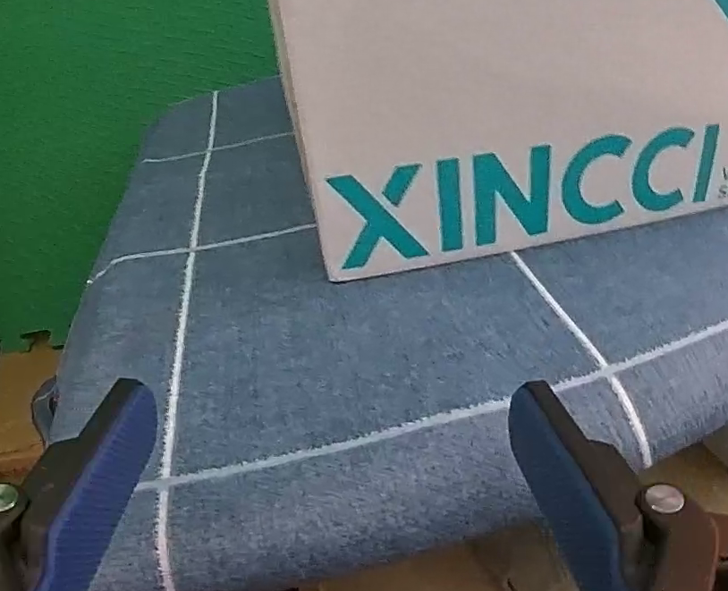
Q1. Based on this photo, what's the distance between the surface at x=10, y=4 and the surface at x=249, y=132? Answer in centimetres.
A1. 31.4 centimetres.

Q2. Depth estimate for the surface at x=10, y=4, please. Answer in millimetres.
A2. 389 millimetres.

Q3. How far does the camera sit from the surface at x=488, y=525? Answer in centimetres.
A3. 13.1 centimetres.

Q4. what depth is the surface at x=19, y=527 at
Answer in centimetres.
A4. 6.5 centimetres.

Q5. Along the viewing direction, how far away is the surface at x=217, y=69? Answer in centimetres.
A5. 48.0 centimetres.

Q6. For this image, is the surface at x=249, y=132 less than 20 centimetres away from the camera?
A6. Nope.

